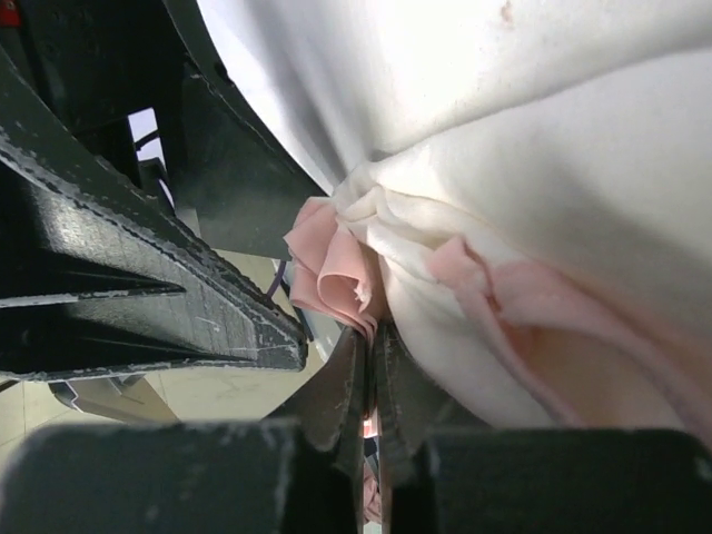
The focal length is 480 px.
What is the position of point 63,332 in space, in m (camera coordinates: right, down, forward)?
(-0.079, 0.018, 0.133)

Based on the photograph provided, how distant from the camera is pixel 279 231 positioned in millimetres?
180

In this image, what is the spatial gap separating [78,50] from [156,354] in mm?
97

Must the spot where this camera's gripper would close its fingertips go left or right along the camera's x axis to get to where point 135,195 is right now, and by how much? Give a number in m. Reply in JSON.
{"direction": "left", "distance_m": 0.057}

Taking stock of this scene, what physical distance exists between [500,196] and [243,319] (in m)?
0.07

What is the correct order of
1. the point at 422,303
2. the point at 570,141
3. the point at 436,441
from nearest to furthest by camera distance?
1. the point at 436,441
2. the point at 570,141
3. the point at 422,303

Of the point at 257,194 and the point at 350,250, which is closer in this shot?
the point at 350,250

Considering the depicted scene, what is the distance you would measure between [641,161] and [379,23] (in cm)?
6.3

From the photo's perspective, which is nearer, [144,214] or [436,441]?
[436,441]

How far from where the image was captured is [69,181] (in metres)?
0.11

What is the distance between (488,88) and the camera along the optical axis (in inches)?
2.98

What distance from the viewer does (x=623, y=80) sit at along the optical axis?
53 mm

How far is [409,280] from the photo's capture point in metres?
0.11

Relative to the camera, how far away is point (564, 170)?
0.07 m

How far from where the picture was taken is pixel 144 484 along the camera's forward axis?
0.03 meters

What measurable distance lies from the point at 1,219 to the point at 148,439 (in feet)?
0.39

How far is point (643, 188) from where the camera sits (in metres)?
0.06

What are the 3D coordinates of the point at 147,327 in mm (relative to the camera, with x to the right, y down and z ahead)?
(-56, 16, 130)

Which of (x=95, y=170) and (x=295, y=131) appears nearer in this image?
(x=95, y=170)

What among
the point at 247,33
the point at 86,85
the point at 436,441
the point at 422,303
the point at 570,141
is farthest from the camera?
the point at 247,33

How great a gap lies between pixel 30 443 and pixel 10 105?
9.9 centimetres

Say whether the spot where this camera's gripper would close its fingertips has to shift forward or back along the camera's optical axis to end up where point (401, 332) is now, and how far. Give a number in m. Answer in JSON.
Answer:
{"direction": "back", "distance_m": 0.028}

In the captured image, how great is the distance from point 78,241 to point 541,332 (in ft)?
0.36

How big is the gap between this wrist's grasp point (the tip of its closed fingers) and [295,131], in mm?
97

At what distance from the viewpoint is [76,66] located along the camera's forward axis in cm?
15.1

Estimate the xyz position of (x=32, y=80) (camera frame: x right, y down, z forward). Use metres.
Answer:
(-0.092, -0.053, 0.140)

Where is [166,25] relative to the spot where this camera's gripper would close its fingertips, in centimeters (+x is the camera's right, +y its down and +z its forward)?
(-6.5, -9.5, 0.6)
